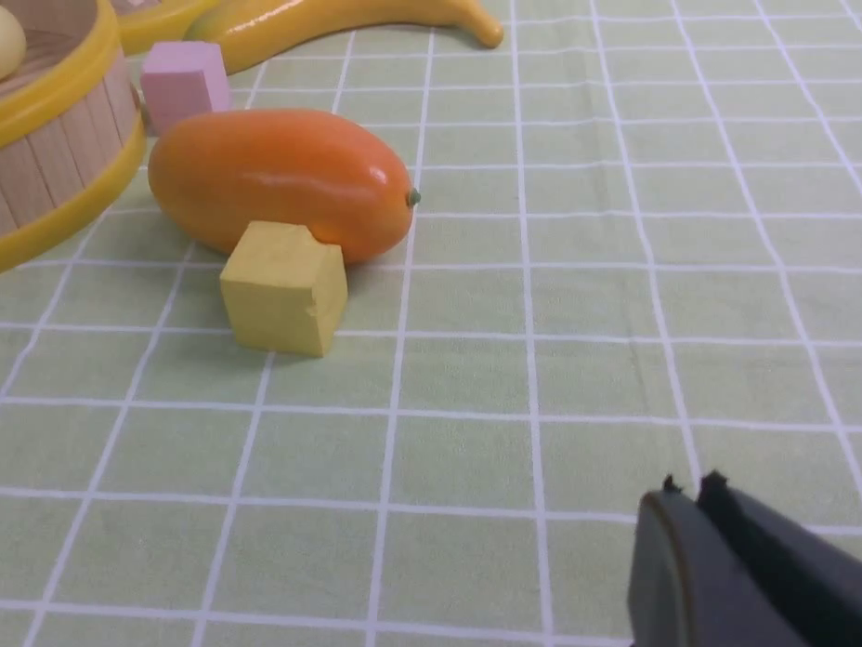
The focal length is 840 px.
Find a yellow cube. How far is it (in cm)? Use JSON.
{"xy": [285, 300], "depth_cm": 30.3}
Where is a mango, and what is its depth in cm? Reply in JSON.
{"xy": [282, 180], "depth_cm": 32.1}
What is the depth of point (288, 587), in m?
0.25
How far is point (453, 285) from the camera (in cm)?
34.5
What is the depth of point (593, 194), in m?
0.38
